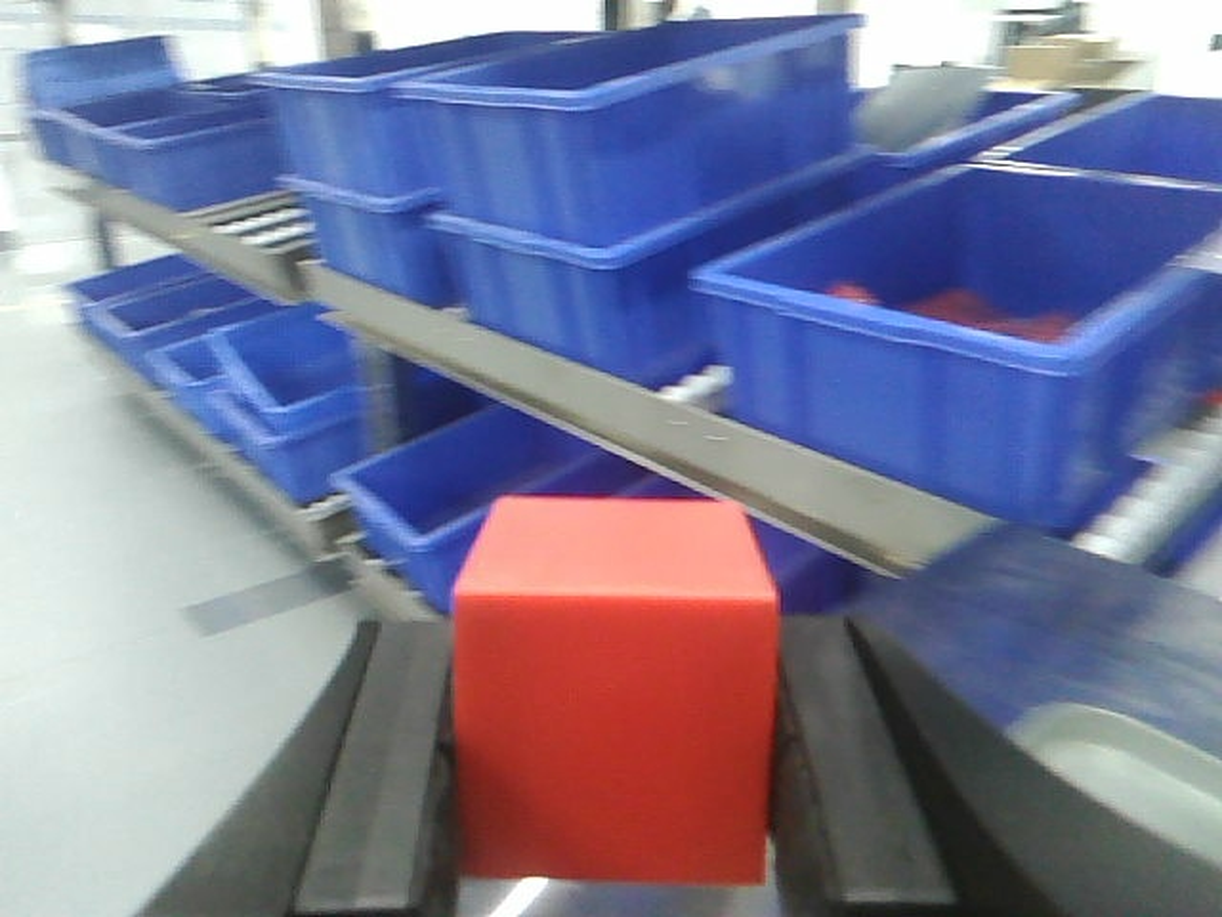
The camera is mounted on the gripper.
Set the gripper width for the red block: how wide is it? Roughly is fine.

0.04 m.

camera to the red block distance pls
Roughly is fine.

0.10 m.

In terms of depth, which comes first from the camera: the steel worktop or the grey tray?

The grey tray.

